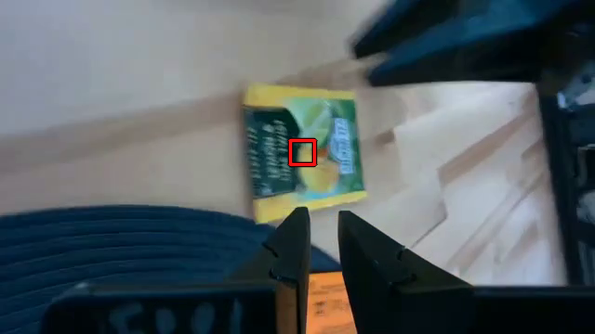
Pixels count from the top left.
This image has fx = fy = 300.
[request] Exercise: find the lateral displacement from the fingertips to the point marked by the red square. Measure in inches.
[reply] left: 0.4
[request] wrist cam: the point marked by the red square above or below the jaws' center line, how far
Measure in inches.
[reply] up: 0.4
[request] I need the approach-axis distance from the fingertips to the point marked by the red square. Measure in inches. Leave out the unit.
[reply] 2.2
